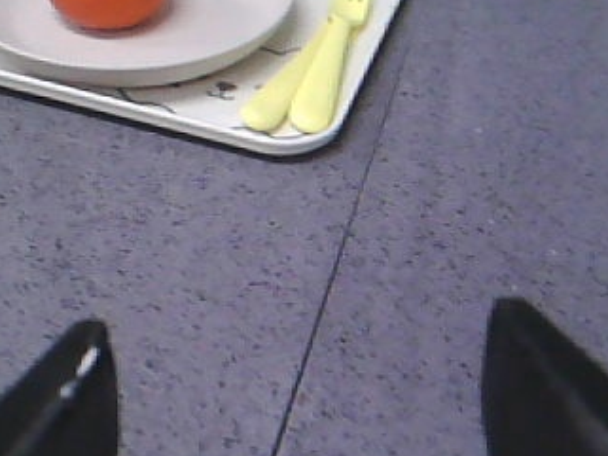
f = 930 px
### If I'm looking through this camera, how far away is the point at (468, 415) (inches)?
approximately 14.2 inches

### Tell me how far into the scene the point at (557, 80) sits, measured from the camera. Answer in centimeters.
approximately 54.8 centimeters

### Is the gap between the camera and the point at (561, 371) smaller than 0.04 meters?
nope

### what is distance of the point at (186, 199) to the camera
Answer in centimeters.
approximately 43.7 centimeters

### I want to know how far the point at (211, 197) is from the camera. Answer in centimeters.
approximately 44.0 centimeters

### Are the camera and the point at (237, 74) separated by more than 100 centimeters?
nope

